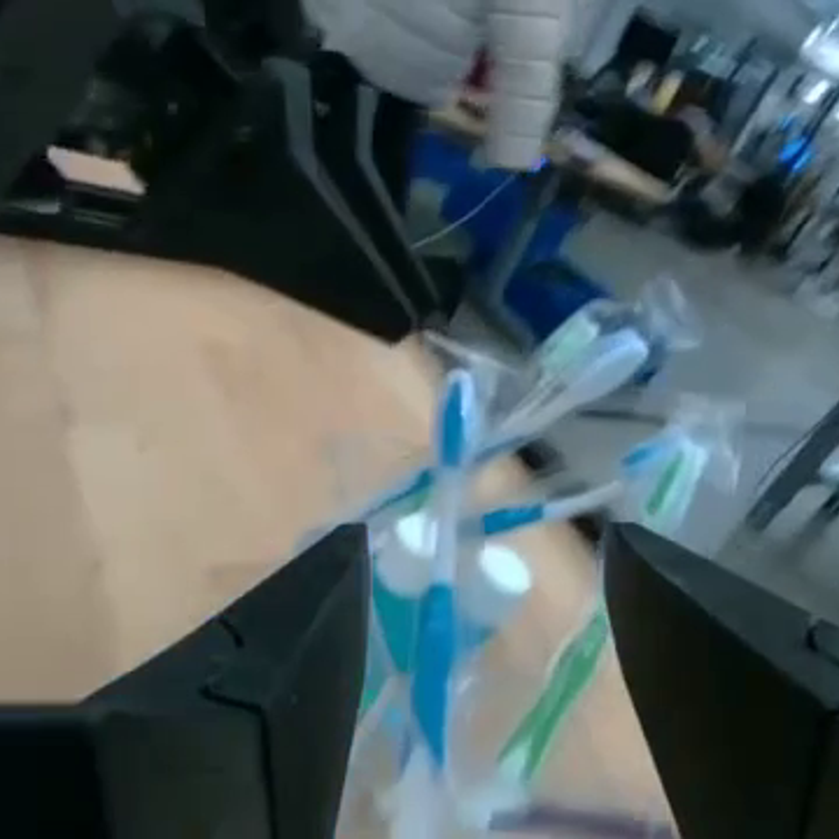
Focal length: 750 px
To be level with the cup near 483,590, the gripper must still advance 0.130 m.
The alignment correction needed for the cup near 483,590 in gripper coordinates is 0.013 m right and 0.092 m down.
